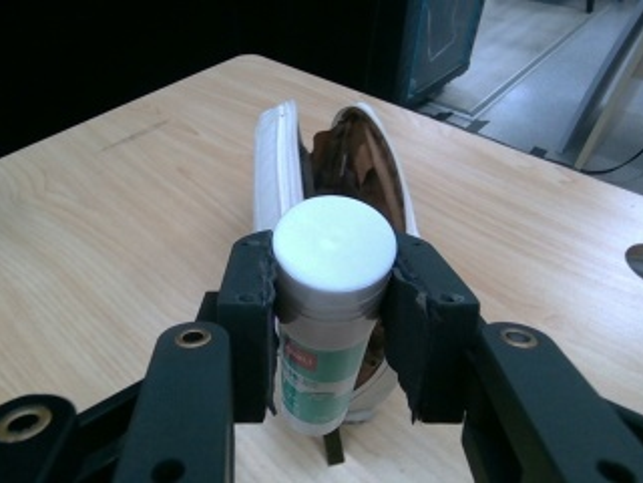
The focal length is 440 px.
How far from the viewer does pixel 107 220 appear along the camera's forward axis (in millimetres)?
373

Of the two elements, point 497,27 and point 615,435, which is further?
point 497,27

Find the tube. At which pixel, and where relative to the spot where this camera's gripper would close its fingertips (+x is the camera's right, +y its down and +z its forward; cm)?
(330, 302), offset (0.0, 0.6, -2.6)

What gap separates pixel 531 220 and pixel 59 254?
1.300 feet

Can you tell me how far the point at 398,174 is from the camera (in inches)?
9.59

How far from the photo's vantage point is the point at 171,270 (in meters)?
0.334

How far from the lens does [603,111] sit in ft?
4.759

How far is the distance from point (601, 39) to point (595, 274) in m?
2.611

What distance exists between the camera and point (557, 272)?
34.2cm

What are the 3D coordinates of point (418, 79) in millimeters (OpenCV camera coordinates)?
(360, -603, 1651)

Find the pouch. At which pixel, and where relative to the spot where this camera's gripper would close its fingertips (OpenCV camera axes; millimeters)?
(280, 172), offset (-25, -46, 134)

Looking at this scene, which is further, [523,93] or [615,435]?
[523,93]

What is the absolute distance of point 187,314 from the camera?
30.5 centimetres

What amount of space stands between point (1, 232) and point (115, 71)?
0.759 m

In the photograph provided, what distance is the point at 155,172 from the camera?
425 millimetres

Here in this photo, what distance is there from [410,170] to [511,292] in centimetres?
15.9

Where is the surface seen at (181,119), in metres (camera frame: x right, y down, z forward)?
(-0.162, -0.141, 0.496)

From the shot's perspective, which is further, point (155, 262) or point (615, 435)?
point (155, 262)

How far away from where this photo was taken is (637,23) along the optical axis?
133.8cm
